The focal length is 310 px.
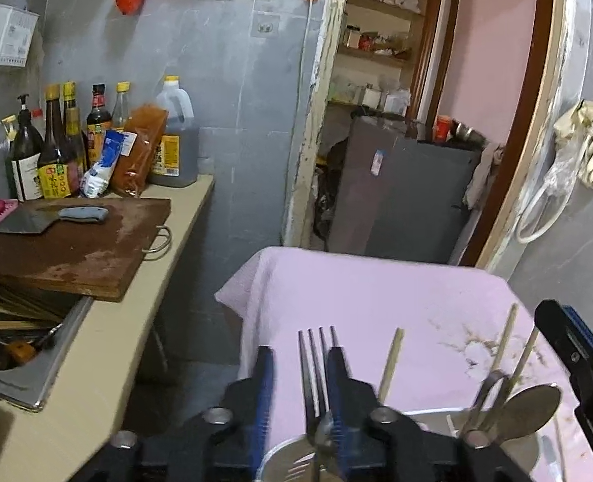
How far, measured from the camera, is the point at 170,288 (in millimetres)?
915

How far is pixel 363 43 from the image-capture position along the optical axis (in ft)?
5.564

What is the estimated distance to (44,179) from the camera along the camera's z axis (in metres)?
0.491

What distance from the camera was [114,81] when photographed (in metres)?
0.597

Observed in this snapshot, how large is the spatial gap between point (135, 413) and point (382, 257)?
3.946 feet

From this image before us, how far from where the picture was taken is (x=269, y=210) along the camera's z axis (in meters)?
0.830

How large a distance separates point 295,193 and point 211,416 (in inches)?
30.14

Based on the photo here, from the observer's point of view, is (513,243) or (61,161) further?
(513,243)

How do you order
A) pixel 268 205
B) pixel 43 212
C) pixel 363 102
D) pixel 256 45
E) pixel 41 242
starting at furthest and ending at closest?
pixel 363 102 > pixel 268 205 > pixel 256 45 > pixel 43 212 > pixel 41 242

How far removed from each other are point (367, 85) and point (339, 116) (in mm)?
314

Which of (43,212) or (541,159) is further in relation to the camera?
(541,159)

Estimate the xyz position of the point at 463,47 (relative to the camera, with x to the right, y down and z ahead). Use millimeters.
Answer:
(931, -1136, 1343)

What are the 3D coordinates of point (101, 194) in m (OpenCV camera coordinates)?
(-0.419, -0.111, 0.577)

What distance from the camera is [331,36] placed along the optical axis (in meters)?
0.621

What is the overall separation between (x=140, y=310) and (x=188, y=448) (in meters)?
0.326

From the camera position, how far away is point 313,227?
1.916 meters

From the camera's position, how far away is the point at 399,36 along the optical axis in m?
1.693

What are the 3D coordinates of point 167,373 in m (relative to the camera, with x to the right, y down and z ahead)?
(-0.494, 0.491, 1.033)

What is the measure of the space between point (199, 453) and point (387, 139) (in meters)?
1.256

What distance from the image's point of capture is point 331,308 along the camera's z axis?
39.9cm

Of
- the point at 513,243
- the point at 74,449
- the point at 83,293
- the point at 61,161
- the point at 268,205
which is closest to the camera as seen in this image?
the point at 74,449

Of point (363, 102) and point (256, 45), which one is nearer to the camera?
point (256, 45)

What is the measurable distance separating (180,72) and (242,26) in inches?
6.87
